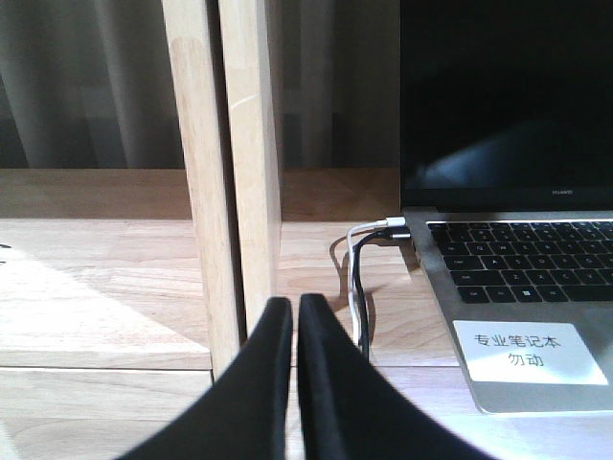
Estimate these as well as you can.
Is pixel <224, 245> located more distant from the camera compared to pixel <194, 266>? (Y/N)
N

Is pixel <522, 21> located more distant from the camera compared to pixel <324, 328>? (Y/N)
Y

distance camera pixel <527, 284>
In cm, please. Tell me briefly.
Looking through the camera, pixel <527, 284> is about 36 cm away.

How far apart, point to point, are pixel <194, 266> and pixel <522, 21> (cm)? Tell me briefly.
The Euclidean distance from pixel <194, 266> to pixel <522, 21> measures 35 cm.

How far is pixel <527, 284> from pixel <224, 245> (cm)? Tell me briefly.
Straight-line distance, pixel <527, 284> to pixel <224, 245>: 23 cm.

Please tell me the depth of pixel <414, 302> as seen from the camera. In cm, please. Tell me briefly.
Relative to the camera, pixel <414, 302> sits at a depth of 36 cm.

